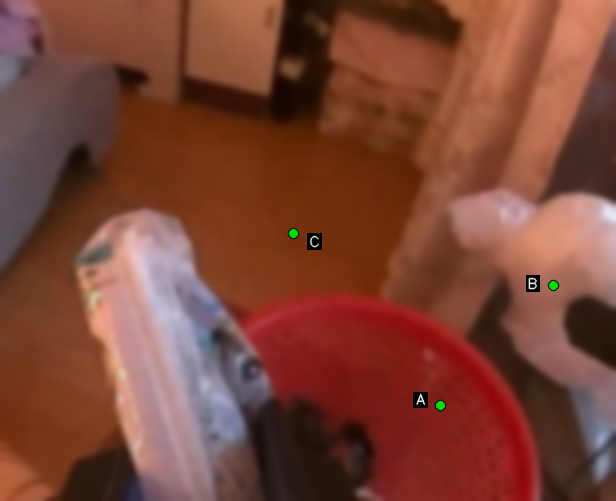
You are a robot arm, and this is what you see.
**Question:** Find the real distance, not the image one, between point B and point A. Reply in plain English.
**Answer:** 18.4 centimeters

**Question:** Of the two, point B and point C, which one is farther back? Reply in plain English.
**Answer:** Point C sits farther back.

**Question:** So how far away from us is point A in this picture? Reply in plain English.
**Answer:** It's about 33.1 centimeters away.

